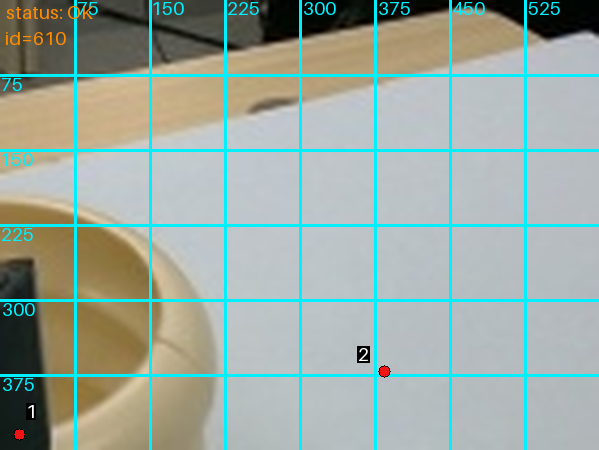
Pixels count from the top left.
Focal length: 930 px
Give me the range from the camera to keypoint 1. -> The camera is 9.0 centimeters from keypoint 1.
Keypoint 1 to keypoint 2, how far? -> The distance is about 26.3 centimeters.
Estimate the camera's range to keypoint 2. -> 34.4 centimeters or so.
